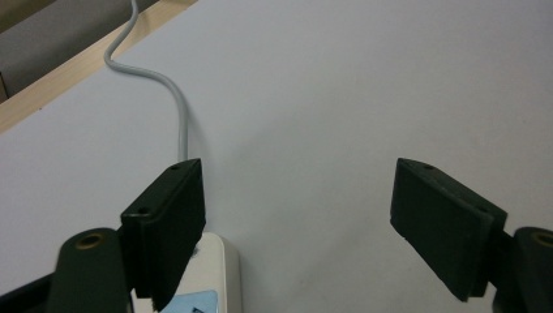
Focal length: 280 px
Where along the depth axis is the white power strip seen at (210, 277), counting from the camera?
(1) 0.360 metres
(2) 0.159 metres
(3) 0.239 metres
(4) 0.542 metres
2
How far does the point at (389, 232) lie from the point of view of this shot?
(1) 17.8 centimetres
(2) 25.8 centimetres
1
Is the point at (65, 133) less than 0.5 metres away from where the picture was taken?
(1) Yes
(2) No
1
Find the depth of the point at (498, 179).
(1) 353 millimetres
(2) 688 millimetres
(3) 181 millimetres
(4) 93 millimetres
3
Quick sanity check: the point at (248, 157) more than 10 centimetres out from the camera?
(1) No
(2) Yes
2
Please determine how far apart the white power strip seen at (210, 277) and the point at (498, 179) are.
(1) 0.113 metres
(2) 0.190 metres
2
